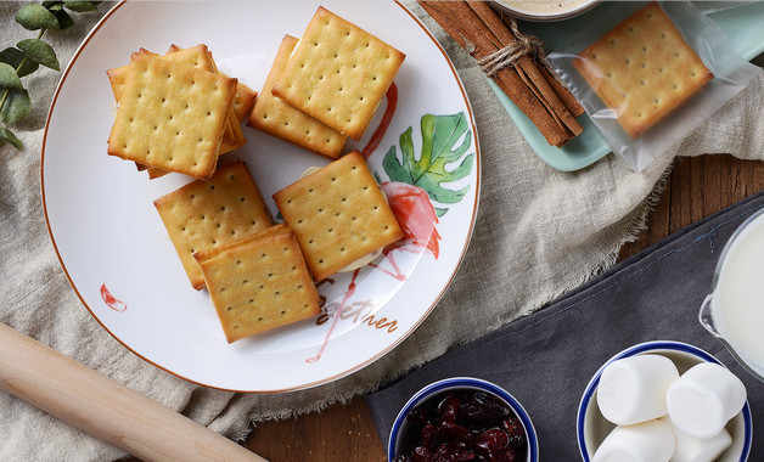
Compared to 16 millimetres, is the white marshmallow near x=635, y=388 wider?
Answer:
Yes
